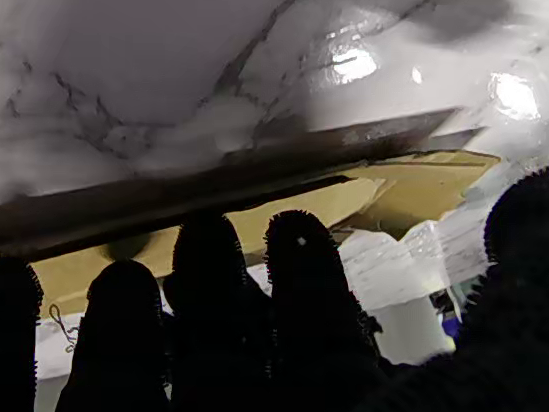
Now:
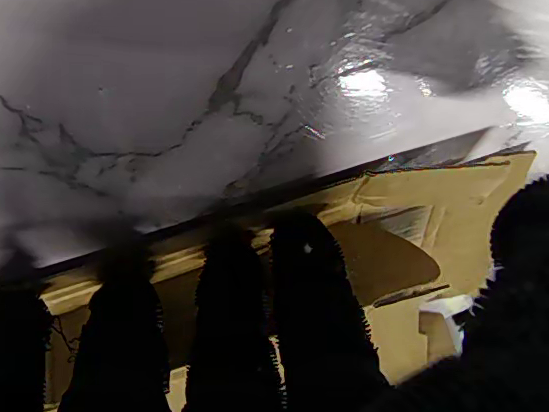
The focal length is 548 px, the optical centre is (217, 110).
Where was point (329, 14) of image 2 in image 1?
[315, 19]
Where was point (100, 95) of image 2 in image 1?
[132, 76]
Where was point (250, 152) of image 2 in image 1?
[247, 127]
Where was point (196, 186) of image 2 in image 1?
[200, 154]
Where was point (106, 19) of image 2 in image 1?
[144, 19]
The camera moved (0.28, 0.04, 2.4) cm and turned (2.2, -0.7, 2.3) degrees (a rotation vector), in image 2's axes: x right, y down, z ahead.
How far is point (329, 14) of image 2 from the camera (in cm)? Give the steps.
Same point in image 1: (315, 19)
Lens distortion: small
Corrected for the turn = (315, 19) rotated by (-2.2, 0.7, -2.3) degrees = (318, 36)
Parallax in y = 36 - 14 = 22 px
Pixels from centre = 36 - 110 = -74 px
Depth = (focal length * move down - pixels from centre * move ahead) / parallax = (548 * 0.04 - (-74) * 2.4) / 22 = (21.92 - (-177.6)) / 22 = 199.52 / 22 = 9.1 cm
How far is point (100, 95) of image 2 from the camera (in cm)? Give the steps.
Same point in image 1: (132, 76)
Lens distortion: small
Corrected for the turn = (132, 76) rotated by (-2.2, 0.7, -2.3) degrees = (138, 100)
Parallax in x = 138 - 100 = 38 px
Pixels from centre = 138 - 217 = -79 px
Depth = (focal length * move right - pixels from centre * move ahead) / parallax = (548 * 0.28 - (-79) * 2.4) / 38 = (153.44 - (-189.6)) / 38 = 343.04 / 38 = 9.0 cm
